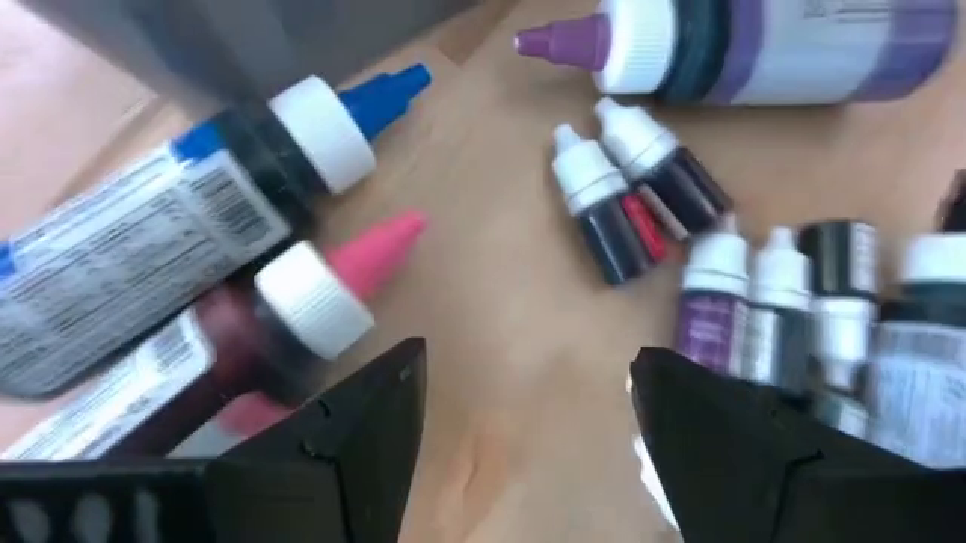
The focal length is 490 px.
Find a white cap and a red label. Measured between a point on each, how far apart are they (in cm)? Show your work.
White cap: at (310, 110), depth ≈ 11.2 cm
Red label: at (639, 213), depth ≈ 13.2 cm
Difference in the image plane ≈ 8.5 cm
Depth difference = 13.2 - 11.2 = 2.0 cm
Straight-line distance = √(difference in the image plane² + depth difference²) = √(8.5² + 2.0²) = 8.7 cm
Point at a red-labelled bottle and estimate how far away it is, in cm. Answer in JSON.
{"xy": [252, 340], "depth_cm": 10.2}
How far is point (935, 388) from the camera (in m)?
0.12
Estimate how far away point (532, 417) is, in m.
0.14
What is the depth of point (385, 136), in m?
0.14
